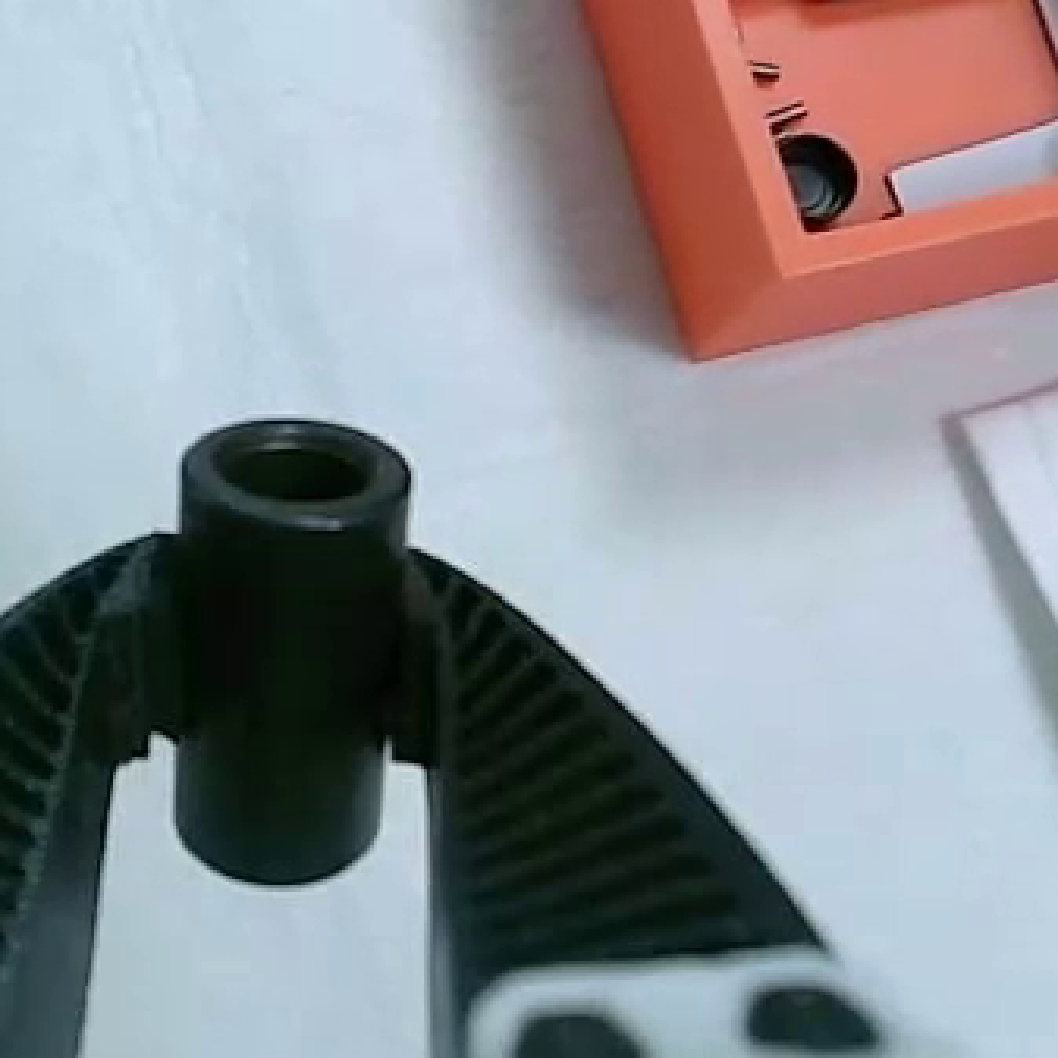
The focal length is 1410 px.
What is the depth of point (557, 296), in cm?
24.5
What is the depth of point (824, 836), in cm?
22.4
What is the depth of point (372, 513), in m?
0.128
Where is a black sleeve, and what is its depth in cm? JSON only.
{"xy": [296, 714], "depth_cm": 13.2}
